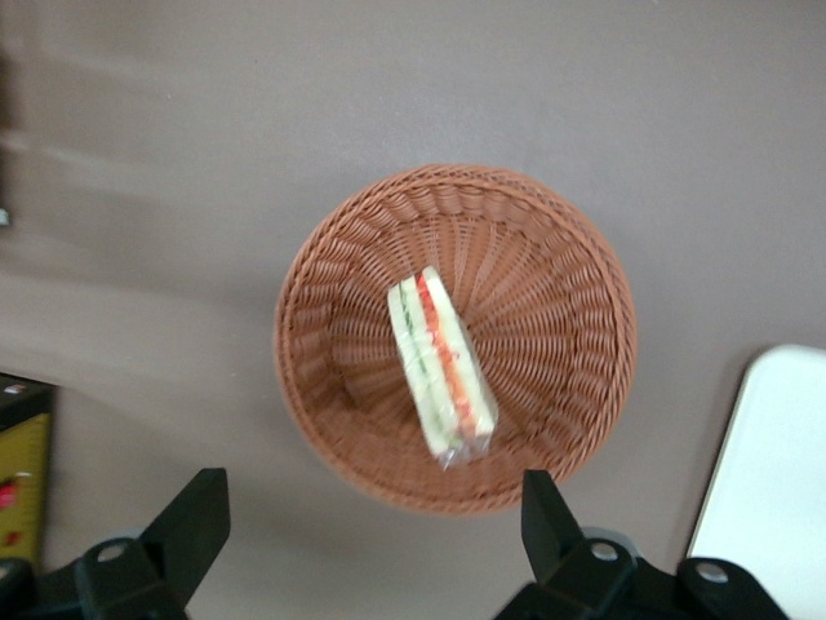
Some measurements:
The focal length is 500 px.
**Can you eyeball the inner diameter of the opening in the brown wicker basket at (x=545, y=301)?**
roughly 273 mm

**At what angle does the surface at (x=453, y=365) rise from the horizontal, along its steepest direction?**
roughly 41 degrees

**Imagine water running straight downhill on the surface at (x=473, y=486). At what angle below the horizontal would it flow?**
roughly 54 degrees

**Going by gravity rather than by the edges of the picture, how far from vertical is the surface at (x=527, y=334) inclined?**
roughly 86 degrees

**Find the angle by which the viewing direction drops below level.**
roughly 80 degrees

